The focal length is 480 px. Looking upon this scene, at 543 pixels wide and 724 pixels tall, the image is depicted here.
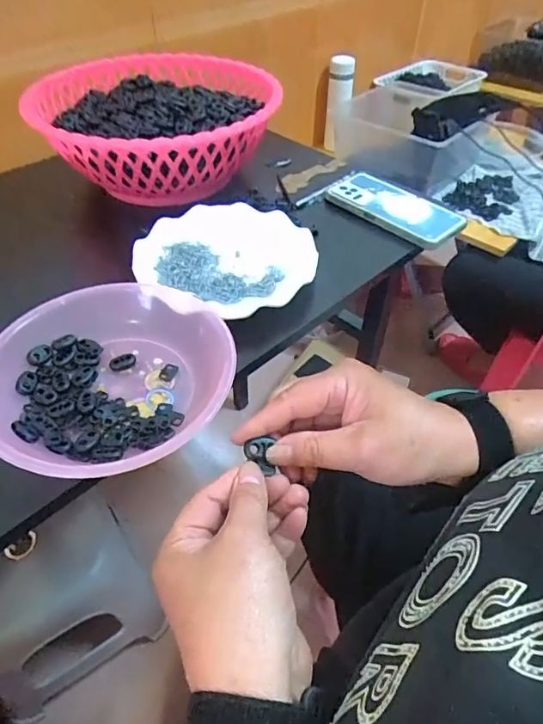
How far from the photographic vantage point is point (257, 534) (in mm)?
236

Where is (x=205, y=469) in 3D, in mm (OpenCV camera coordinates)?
(-116, 190, 842)

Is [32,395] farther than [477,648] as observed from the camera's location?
Yes

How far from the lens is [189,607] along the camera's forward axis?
21.9 centimetres

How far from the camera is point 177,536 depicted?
256mm

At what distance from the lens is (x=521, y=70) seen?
1530 mm

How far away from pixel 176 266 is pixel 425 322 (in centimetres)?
105.9

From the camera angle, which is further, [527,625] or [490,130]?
[490,130]

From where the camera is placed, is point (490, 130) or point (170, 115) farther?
point (490, 130)

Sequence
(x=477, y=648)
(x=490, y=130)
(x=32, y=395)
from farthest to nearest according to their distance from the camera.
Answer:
(x=490, y=130), (x=32, y=395), (x=477, y=648)

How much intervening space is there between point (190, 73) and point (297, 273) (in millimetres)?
397

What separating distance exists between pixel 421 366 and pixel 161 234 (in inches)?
40.68

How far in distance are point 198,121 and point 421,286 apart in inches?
38.40

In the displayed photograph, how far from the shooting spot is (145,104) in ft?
1.776

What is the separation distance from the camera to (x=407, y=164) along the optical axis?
3.610 feet

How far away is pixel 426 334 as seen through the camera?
139.6cm

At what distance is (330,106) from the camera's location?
1085mm

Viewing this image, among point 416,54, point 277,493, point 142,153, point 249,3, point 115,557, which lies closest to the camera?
point 277,493

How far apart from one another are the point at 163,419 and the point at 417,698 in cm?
26.0

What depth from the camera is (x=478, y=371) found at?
134.7 cm

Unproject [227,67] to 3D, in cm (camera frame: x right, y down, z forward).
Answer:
(-6.0, -40.0, 65.1)

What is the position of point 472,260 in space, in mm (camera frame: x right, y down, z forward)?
(416, -209, 993)

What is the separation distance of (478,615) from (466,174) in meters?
1.158
